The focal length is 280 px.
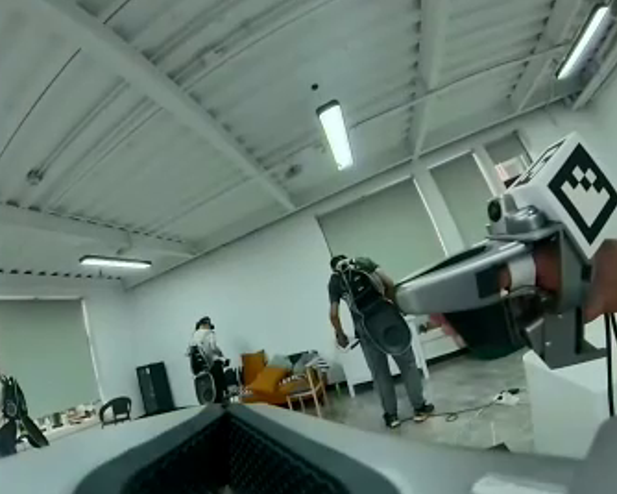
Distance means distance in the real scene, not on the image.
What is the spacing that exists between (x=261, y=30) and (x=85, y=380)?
552.2cm

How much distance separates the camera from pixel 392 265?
14.329 ft

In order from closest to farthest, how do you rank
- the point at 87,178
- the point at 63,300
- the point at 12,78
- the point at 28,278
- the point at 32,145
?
the point at 12,78
the point at 32,145
the point at 87,178
the point at 28,278
the point at 63,300

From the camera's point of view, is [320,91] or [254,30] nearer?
[254,30]

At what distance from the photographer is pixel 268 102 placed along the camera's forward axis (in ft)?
7.573

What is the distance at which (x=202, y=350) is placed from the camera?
345.6 cm

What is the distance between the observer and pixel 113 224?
2924 mm

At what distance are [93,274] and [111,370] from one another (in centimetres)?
193.2

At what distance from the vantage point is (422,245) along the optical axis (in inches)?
171.38

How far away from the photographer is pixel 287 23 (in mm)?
1633

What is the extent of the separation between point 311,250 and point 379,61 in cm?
283.6

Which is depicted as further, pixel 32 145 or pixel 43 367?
pixel 43 367

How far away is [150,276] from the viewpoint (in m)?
4.838

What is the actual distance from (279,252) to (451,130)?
3.183 meters

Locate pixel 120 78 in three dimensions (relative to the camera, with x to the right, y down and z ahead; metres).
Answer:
(-1.134, -1.161, 1.416)

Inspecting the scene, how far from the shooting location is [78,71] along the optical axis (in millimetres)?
1179

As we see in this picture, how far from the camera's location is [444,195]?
14.224 feet

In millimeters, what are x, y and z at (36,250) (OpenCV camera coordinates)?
(-3611, -32, 2594)

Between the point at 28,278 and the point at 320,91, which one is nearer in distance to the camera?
the point at 320,91

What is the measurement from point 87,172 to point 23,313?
3.199 meters

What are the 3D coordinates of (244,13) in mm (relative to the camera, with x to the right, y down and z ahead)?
(-288, -1452, 1456)

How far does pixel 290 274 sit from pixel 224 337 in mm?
1577

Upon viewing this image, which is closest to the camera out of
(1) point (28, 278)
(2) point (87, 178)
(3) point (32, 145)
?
(3) point (32, 145)
